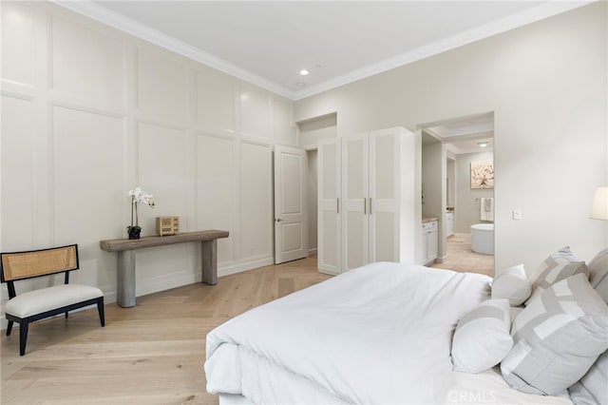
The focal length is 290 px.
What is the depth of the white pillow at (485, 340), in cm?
112.7
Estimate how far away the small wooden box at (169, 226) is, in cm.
367.8
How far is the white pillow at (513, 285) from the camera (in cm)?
171.7
